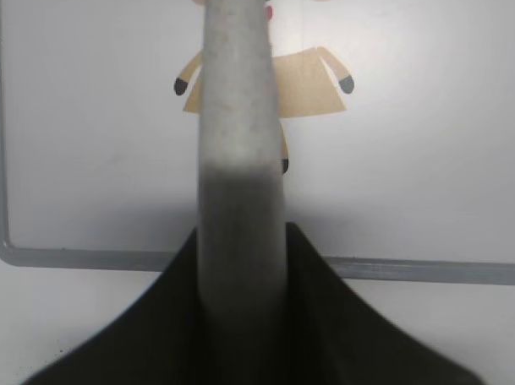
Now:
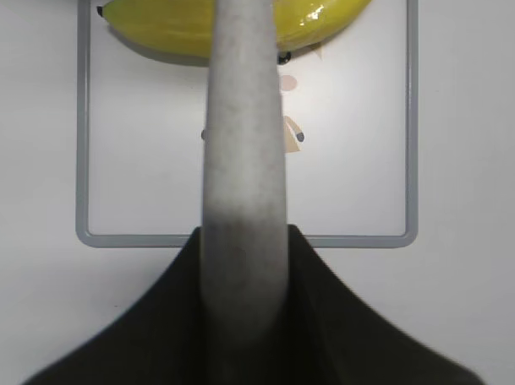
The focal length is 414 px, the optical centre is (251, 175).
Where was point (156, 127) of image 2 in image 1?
[101, 76]
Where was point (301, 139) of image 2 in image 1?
[349, 89]
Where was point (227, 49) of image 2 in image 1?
moved
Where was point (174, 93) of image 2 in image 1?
[126, 15]
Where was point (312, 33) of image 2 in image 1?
out of view
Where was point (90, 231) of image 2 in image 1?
[12, 242]
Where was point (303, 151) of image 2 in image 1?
[350, 111]
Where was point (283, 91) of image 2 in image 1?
[314, 2]
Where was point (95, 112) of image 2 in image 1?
[8, 54]
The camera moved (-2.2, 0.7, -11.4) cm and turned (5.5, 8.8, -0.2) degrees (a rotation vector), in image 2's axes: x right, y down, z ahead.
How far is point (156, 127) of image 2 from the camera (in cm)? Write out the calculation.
Match in image 1: (101, 76)
Lens distortion: small
Without the rotation = (101, 76) rotated by (-5.5, -8.8, 0.2) degrees = (28, 111)
Parallax in x = 28 - 156 = -128 px
Pixels from centre = 28 - 251 = -223 px
Depth = (focal length * move right - pixels from centre * move ahead) / parallax = (414 * (-2.2) - (-223) * (-11.4)) / (-128) = (-910.8 - 2542.2) / (-128) = -3453 / (-128) = 27.0 cm
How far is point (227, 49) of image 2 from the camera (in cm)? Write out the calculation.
Match in image 1: it moved, so can't triangulate
Depth ≈ 9.5 cm
